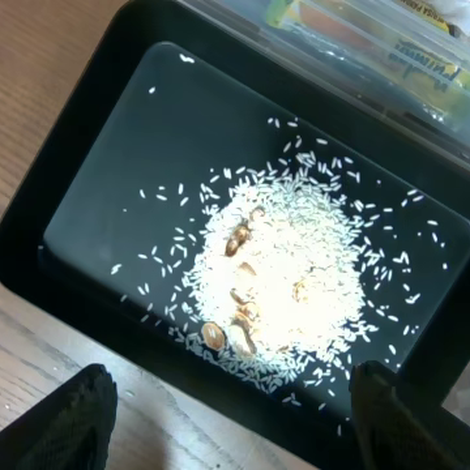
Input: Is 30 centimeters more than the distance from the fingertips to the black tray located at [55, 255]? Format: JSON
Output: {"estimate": true}
